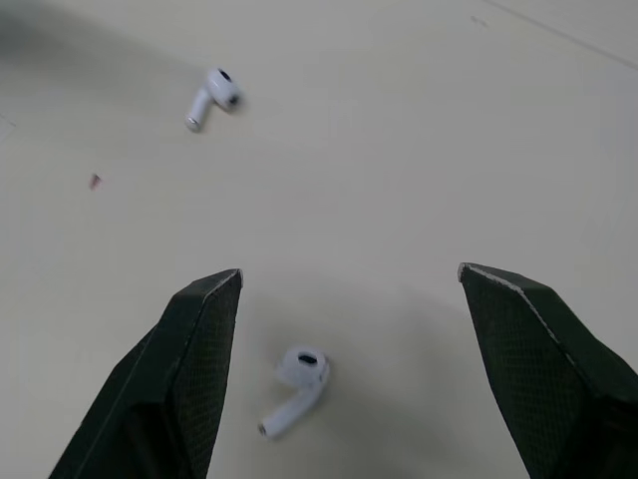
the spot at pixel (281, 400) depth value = 12.8 cm
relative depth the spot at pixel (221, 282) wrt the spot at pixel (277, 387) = -4.1 cm
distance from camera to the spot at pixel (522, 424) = 7.2 cm
